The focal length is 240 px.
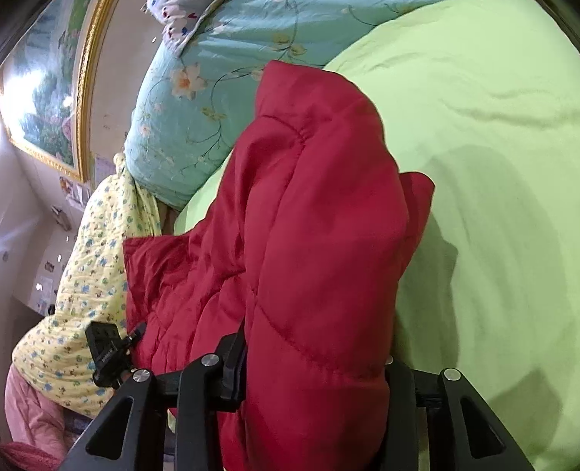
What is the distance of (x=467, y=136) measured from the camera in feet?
0.49

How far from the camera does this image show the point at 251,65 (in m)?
0.42

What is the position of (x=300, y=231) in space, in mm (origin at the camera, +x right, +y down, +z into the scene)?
(4, -1, 80)

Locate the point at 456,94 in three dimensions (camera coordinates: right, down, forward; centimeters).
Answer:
(17.1, -15.3, 16.8)

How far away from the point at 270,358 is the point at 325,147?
7.9 centimetres

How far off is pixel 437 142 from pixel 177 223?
3.147ft

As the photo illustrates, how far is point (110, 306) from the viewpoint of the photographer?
0.58 meters

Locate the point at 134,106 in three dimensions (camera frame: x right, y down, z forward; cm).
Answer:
(-65.6, -56.3, 73.5)

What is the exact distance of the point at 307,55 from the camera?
1.265 ft

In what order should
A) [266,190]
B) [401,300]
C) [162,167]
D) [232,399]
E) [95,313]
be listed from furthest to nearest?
[162,167], [95,313], [401,300], [266,190], [232,399]

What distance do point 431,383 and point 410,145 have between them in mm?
209

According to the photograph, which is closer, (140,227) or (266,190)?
(266,190)

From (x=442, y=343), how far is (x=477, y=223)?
8.3 centimetres

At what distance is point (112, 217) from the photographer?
73.4 cm

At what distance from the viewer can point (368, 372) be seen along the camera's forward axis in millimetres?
63

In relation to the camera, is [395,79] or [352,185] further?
[395,79]

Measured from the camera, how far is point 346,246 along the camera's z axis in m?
0.07

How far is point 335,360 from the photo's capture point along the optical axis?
6.4cm

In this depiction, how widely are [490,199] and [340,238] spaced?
0.14m

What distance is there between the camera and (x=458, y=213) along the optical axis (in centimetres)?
14.0

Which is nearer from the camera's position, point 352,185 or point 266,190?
point 352,185

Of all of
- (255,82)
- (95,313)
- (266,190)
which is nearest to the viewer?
(266,190)

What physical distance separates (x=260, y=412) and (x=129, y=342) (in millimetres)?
366
